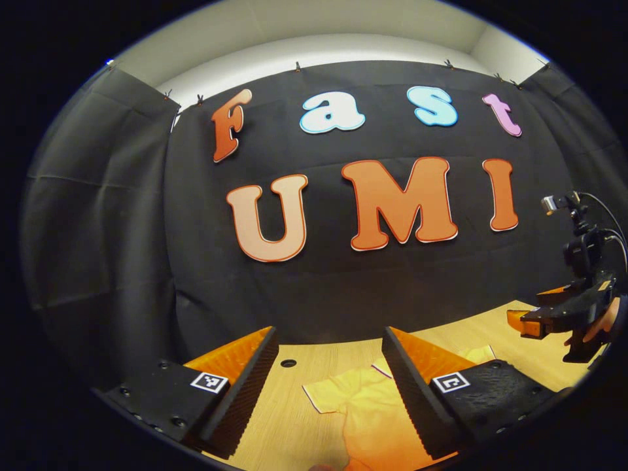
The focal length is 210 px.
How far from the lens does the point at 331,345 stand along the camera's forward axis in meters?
0.645

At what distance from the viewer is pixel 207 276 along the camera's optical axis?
638 mm

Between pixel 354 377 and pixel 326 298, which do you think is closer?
pixel 354 377

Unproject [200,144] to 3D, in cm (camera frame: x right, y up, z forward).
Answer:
(-44.9, 40.2, 65.7)

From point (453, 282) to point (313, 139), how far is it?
0.676 meters

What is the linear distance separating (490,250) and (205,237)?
3.121 ft

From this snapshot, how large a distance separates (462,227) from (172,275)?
1.007m

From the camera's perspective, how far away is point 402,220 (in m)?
0.541

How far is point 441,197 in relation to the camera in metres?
0.526

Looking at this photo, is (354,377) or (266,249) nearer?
(354,377)

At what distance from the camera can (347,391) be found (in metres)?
0.374

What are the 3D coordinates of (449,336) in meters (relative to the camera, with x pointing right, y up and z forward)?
(0.397, -0.344, 0.458)

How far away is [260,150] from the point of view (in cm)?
61.3

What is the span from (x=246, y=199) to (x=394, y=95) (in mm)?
648

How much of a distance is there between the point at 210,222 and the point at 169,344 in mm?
504

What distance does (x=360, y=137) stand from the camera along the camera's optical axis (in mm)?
558

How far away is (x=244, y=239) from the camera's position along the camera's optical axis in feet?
2.014

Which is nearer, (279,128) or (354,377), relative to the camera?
(354,377)

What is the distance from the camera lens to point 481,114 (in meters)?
0.453

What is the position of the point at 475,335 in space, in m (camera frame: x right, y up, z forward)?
(0.457, -0.327, 0.400)

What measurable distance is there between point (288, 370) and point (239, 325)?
23.9 centimetres
